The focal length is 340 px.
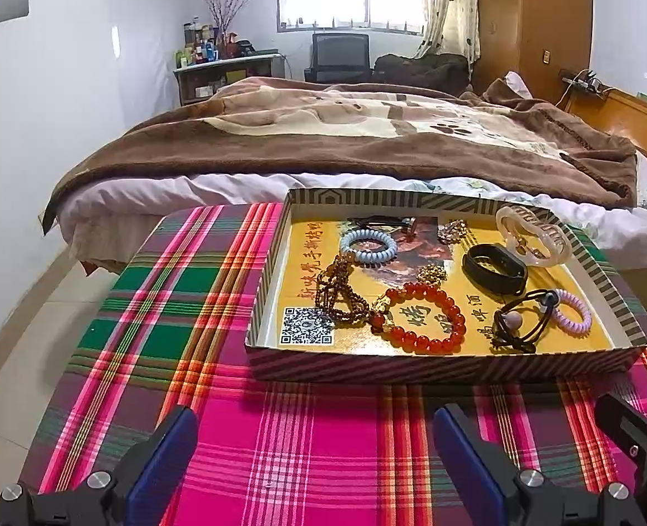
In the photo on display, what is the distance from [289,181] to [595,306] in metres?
0.51

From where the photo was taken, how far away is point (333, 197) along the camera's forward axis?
38.0 cm

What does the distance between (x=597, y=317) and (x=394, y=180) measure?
432mm

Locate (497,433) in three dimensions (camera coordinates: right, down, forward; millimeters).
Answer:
(112, 103, 176)

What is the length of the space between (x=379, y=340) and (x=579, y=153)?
1.23 m

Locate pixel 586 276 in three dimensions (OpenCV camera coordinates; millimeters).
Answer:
(279, 3, 284)

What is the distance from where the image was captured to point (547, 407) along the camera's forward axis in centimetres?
18.7

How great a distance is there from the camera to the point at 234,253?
338 millimetres

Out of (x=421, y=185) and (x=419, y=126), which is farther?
(x=419, y=126)

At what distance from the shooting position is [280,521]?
138 millimetres

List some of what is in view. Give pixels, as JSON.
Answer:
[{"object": "window", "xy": [349, 1]}]

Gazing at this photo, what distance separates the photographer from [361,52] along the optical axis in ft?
7.39

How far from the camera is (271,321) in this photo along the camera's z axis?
0.26 meters

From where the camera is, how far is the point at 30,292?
0.97 meters

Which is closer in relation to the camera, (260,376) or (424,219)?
(260,376)

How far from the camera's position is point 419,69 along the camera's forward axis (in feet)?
6.83

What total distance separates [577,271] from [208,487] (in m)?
0.40
